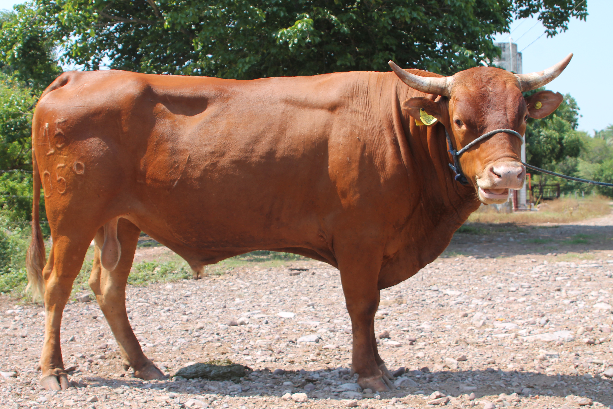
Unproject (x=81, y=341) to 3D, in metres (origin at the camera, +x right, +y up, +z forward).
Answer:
(-2.20, -1.34, 4.80)

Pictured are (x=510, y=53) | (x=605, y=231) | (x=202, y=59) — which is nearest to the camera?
(x=202, y=59)

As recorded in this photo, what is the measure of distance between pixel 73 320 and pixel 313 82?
3857 mm

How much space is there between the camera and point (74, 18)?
10.5 metres

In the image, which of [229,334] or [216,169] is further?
[229,334]

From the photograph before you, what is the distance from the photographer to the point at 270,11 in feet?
32.9

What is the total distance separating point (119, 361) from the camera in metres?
4.27

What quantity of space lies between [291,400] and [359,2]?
9.11 metres

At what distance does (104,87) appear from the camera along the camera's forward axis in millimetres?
3744

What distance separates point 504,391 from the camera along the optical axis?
140 inches

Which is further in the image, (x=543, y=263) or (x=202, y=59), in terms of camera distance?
(x=202, y=59)

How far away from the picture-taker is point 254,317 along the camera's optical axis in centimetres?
556

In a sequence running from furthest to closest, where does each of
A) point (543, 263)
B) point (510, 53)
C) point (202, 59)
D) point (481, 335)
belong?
1. point (510, 53)
2. point (202, 59)
3. point (543, 263)
4. point (481, 335)

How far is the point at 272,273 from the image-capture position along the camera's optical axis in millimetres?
8312

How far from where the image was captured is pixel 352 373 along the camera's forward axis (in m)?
3.78

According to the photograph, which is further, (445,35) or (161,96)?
(445,35)

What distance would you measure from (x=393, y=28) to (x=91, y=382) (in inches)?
376

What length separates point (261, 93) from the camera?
3.79 metres

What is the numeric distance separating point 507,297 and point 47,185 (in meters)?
5.43

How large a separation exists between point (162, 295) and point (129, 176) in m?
3.35

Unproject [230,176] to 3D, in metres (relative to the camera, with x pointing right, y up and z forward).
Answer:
(-0.55, 0.20, 3.57)

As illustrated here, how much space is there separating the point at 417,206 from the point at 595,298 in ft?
12.4

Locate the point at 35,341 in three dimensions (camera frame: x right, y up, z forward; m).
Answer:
(-2.66, -1.34, 4.80)
